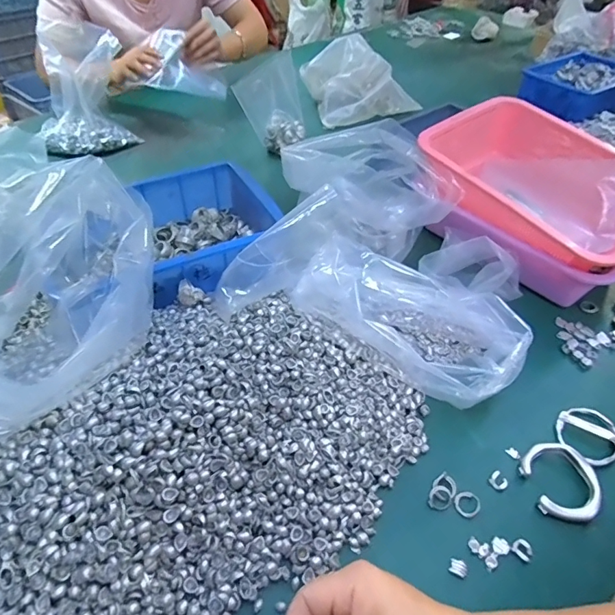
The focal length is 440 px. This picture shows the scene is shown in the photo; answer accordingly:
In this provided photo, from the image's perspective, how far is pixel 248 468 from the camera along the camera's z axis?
0.403m

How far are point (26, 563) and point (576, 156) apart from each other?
0.794m

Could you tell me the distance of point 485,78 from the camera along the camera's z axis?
46.85 inches

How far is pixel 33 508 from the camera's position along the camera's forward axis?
33.7 centimetres

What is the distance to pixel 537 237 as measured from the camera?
0.539 m

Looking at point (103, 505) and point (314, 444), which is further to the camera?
point (314, 444)

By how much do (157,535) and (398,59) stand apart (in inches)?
56.93

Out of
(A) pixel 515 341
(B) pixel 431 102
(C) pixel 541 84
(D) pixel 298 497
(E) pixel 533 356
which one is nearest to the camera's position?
(D) pixel 298 497

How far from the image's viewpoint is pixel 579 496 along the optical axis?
412 mm

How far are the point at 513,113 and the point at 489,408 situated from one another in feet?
1.530

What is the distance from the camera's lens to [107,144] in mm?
846

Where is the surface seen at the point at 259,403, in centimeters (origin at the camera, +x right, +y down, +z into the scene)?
(-4.7, 9.3, 43.4)

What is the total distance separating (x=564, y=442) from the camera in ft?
1.481

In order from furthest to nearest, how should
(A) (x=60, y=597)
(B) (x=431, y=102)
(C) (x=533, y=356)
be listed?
1. (B) (x=431, y=102)
2. (C) (x=533, y=356)
3. (A) (x=60, y=597)

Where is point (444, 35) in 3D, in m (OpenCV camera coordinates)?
(0.431, -0.852, 1.394)

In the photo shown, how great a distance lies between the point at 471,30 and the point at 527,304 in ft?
3.825

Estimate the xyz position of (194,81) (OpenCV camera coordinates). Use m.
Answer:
(-0.215, -0.430, 0.844)

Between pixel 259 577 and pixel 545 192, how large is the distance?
688 mm

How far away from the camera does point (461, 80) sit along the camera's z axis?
1230 mm

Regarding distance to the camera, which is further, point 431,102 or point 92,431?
point 431,102

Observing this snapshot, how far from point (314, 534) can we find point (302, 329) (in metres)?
0.197

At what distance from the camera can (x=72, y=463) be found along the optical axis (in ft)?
1.158

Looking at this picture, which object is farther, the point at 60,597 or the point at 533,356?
the point at 533,356
